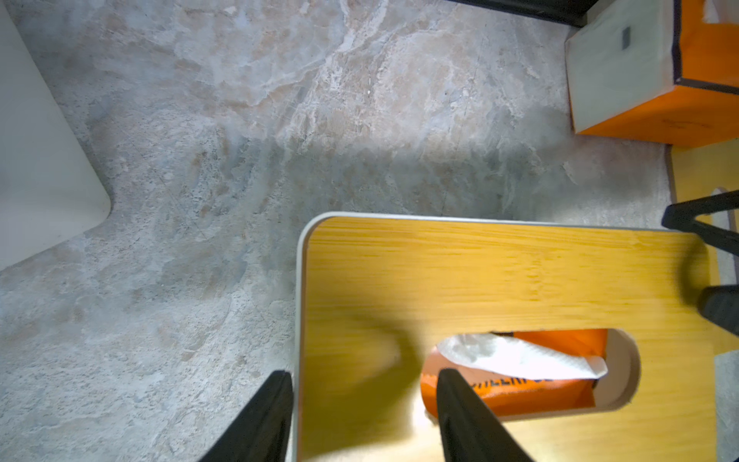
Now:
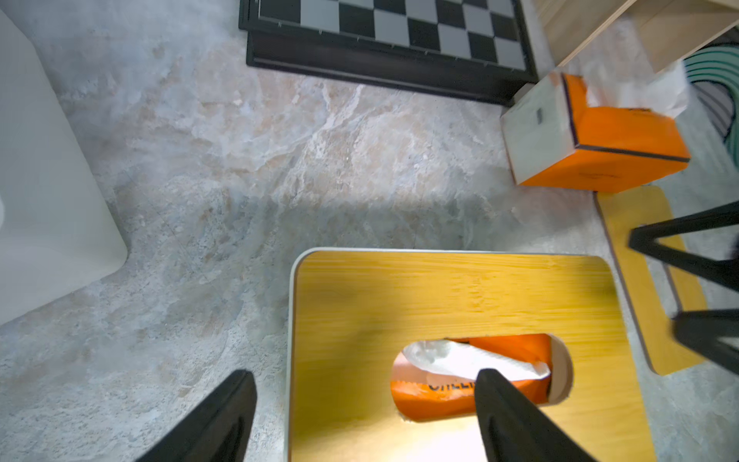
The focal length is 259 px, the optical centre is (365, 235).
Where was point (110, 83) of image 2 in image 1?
out of view
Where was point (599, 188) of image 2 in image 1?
[676, 141]
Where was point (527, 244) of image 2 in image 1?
[577, 207]
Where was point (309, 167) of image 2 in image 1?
[321, 102]
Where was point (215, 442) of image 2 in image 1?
on the gripper
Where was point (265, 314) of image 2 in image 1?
[272, 277]
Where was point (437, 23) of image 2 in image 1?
out of view
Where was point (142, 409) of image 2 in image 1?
[145, 371]
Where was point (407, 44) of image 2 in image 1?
out of view
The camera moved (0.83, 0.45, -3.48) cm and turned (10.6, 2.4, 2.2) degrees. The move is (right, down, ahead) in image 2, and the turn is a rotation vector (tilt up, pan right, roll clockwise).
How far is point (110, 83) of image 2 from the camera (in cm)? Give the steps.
In image 1: out of view, so can't triangulate
Depth ≈ 21.9 cm
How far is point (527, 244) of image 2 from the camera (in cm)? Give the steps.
In image 1: (577, 207)
Lens distortion: small
Without the rotation = (577, 207) rotated by (-10.6, -2.4, -2.2) degrees = (558, 248)
Parallax in x = 558 − 527 = 31 px
Pixels from centre = 558 − 365 = 193 px
Depth = (focal length × move right − pixels from centre × move ahead) ÷ parallax = (259 × 0.83 − 193 × (-3.48)) ÷ 31 = (214.97 − (-671.64)) ÷ 31 = 886.61 ÷ 31 = 28.6 cm
